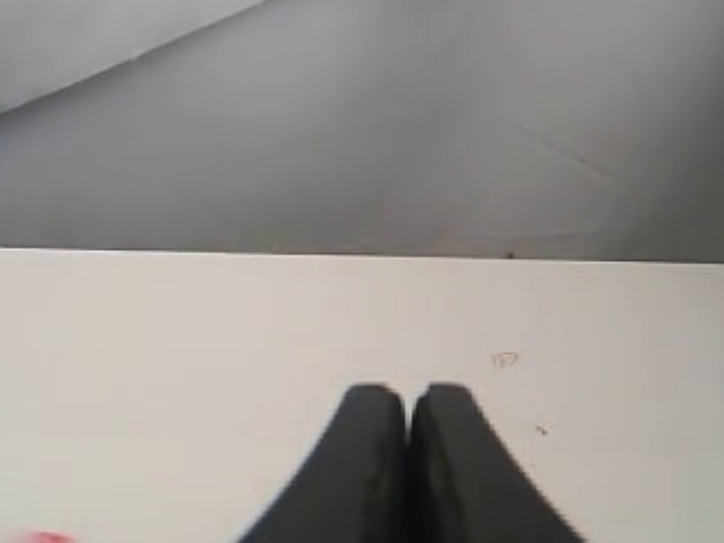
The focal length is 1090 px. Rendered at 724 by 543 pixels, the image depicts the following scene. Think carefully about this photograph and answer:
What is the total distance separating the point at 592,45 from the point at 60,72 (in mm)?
457

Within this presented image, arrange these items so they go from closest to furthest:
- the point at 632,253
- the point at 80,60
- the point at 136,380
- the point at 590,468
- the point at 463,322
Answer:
the point at 590,468 → the point at 136,380 → the point at 463,322 → the point at 80,60 → the point at 632,253

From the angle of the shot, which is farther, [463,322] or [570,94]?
[570,94]

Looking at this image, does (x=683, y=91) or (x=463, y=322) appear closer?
(x=463, y=322)

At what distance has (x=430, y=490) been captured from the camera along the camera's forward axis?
0.310ft

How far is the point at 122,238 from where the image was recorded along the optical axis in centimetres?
101.8

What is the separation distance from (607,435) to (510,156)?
48.1 centimetres

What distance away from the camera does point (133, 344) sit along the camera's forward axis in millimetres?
608

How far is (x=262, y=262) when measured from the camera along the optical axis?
0.706 metres

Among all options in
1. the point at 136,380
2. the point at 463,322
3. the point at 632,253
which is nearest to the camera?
the point at 136,380

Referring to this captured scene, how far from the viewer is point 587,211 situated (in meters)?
0.996

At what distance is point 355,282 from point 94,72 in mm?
386

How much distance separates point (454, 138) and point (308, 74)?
142mm

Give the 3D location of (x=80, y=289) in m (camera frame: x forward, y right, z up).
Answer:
(0.669, -0.170, -0.010)

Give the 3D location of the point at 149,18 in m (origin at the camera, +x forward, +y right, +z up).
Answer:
(0.915, -0.179, 0.213)

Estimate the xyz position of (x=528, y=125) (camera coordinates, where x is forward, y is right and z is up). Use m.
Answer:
(0.959, 0.147, 0.130)

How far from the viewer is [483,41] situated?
3.034 feet

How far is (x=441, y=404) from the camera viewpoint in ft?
0.368

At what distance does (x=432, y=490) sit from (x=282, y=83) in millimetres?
874

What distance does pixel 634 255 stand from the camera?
3.327 feet

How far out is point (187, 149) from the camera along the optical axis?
97.5 centimetres

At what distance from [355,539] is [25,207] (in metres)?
0.973

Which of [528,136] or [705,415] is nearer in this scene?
[705,415]
